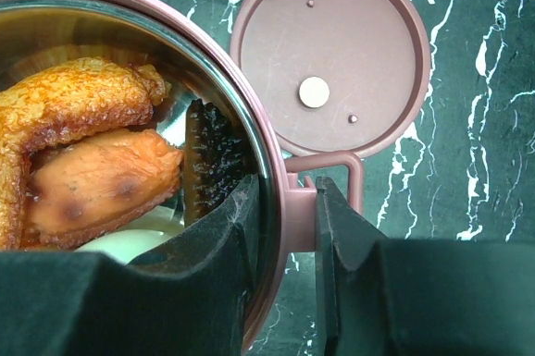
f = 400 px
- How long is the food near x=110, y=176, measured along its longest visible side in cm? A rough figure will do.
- 6 cm
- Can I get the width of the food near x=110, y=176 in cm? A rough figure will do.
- 4 cm
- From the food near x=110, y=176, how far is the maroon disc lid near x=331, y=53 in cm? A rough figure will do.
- 18 cm
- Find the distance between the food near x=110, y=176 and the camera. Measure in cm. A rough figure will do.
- 16 cm
